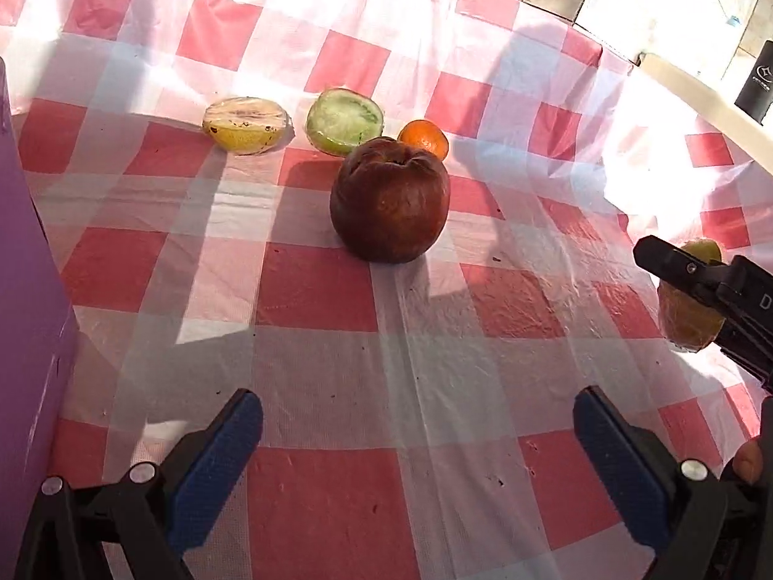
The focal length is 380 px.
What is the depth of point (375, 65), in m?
0.266
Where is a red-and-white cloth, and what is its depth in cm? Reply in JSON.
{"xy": [322, 522], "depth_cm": 10.8}
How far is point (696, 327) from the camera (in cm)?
15.7
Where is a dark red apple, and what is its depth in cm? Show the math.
Location: (391, 201)
Endpoints: (369, 261), (409, 146)
Apparent span = √((409 − 369)² + (261 − 146)²) = 122 px
Real span ≈ 6.2 cm
Distance from the camera = focal length × real span / apparent span = 380 × 6.2 / 122 = 19.3 cm
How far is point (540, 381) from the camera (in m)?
0.184
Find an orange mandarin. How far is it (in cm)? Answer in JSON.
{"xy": [424, 137], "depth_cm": 28.2}
